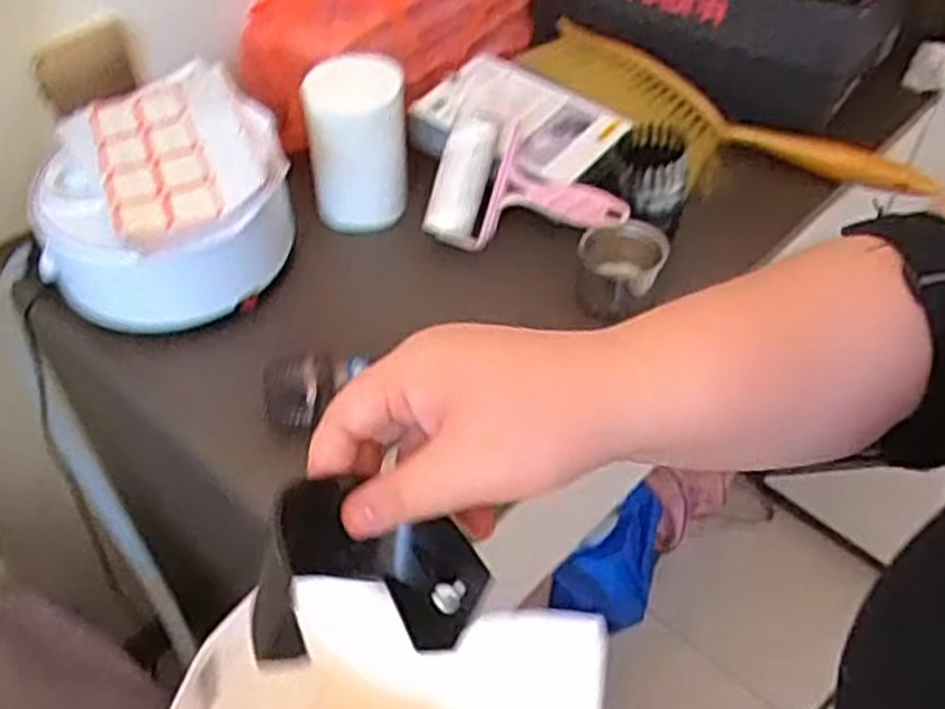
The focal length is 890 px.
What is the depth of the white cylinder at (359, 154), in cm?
76.7
